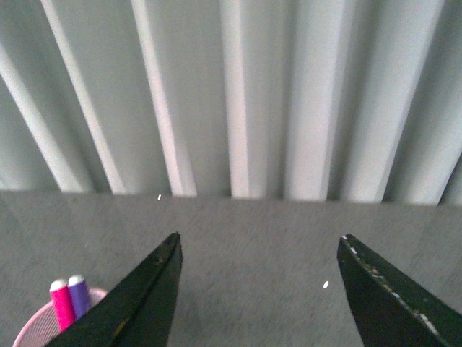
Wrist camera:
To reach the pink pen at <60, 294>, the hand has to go left.
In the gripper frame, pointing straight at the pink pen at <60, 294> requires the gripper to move down.
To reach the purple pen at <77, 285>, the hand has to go left.
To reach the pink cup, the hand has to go left.
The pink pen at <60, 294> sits 268mm from the camera.
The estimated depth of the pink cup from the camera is 271mm.
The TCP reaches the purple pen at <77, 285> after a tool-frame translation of 156mm to the left, 157mm down and 108mm forward.
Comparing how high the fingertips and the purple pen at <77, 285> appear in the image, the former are higher.
